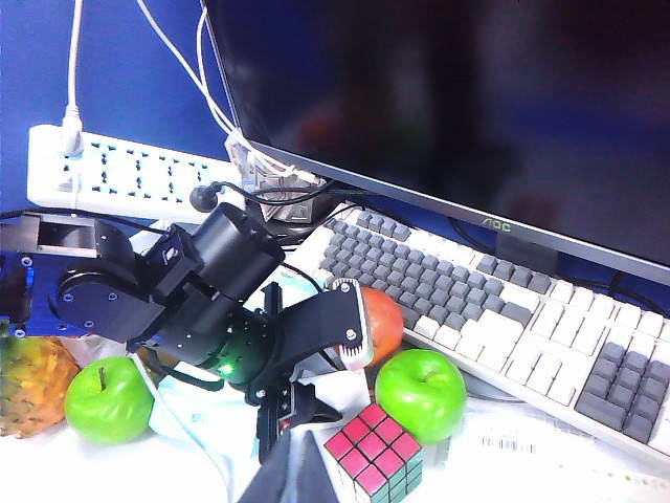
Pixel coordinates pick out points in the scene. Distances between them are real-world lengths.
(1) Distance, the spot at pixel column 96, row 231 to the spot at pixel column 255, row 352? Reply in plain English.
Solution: The straight-line distance between the spot at pixel column 96, row 231 and the spot at pixel column 255, row 352 is 142mm.
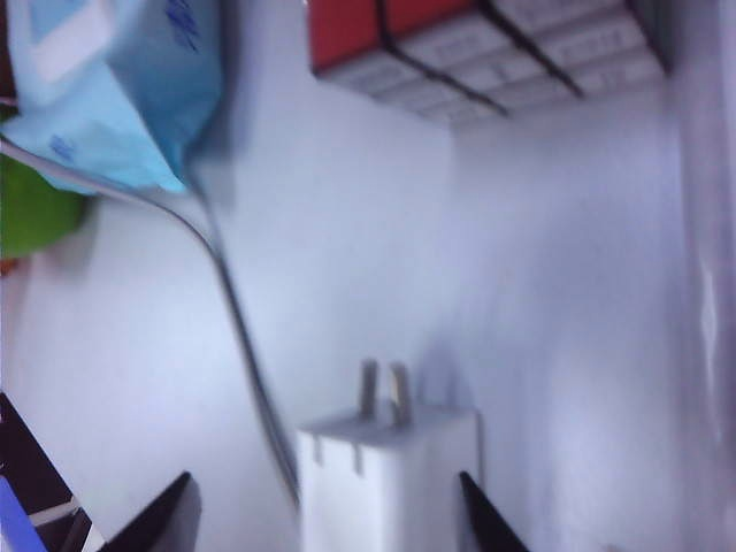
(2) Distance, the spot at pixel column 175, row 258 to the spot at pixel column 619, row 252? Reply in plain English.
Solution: The straight-line distance between the spot at pixel column 175, row 258 and the spot at pixel column 619, row 252 is 194mm.
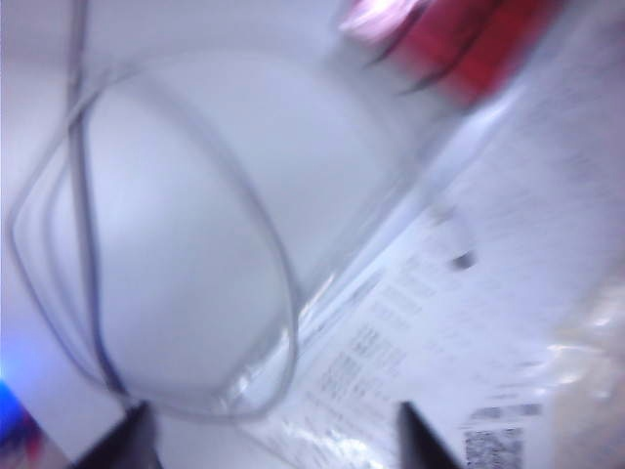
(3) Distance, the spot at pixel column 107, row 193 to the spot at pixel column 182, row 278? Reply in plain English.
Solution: The straight-line distance between the spot at pixel column 107, row 193 and the spot at pixel column 182, row 278 is 56mm.
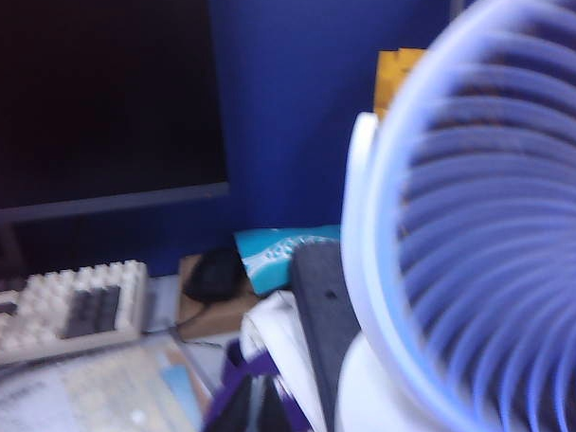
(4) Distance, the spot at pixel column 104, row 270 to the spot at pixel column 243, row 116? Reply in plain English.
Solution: The straight-line distance between the spot at pixel column 104, row 270 and the spot at pixel column 243, row 116 is 285mm.
